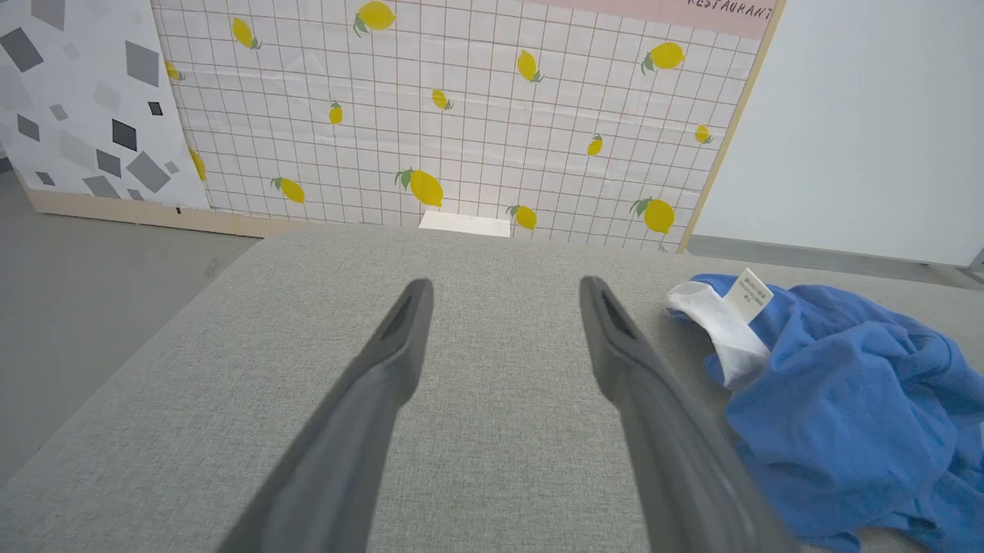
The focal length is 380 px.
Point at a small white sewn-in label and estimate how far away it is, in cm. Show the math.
Pixel: (749, 296)
Edge pixels: (735, 308), (761, 282)
Size in pixels = √((761 - 735)² + (308 - 282)²) = 37 px
Real size ≈ 2.2 cm
Distance from the camera = focal length × real size / size in pixels = 380 × 2.2 / 37 = 22.6 cm
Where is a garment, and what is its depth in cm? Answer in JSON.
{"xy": [846, 400], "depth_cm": 17.8}
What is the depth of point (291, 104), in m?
0.815
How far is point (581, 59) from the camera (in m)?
0.755
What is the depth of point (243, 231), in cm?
100.0
